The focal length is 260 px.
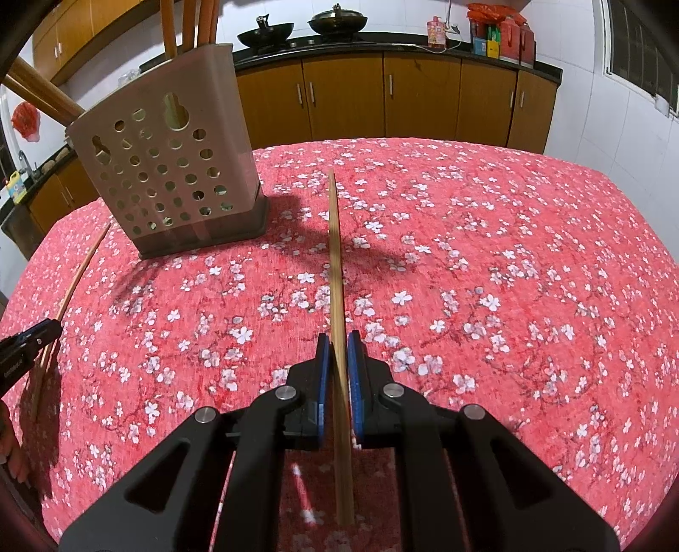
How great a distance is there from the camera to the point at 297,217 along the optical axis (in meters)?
0.205

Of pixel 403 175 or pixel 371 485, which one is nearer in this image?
pixel 371 485

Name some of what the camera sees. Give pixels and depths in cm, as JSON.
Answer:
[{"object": "darker chopstick", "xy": [335, 254], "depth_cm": 16.8}, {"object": "beige perforated utensil holder", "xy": [169, 169], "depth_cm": 13.9}]

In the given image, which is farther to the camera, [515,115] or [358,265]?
[515,115]

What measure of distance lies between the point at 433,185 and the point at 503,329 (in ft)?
0.500

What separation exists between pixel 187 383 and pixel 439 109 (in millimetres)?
1490

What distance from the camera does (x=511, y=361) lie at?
4.46 inches

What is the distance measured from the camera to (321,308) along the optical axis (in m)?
0.148

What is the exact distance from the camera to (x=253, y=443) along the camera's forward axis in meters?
0.056

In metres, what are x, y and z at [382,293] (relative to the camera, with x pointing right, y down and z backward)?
(0.025, 0.010, -0.151)

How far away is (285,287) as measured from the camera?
0.522 ft

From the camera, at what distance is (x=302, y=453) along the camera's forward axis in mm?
97

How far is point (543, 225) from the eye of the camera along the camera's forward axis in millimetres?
184

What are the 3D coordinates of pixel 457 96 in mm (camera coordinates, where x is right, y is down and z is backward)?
(623, -944, -1034)

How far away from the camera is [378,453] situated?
9.5cm

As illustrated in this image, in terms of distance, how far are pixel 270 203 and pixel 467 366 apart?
0.199 meters

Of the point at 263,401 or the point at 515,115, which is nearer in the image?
the point at 263,401

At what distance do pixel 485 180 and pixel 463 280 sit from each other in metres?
0.152
